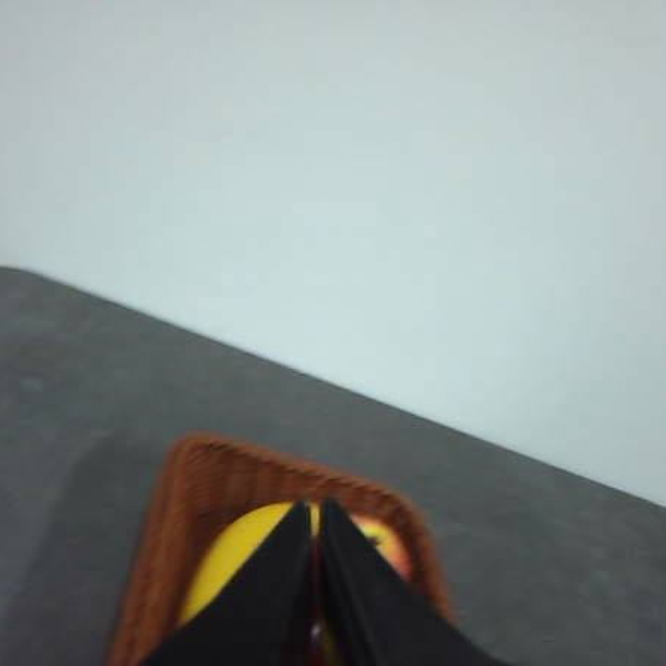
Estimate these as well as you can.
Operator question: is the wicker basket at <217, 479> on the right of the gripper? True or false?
false
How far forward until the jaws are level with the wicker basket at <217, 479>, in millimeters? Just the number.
323
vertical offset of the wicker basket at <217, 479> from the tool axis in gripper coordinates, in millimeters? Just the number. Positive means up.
-184
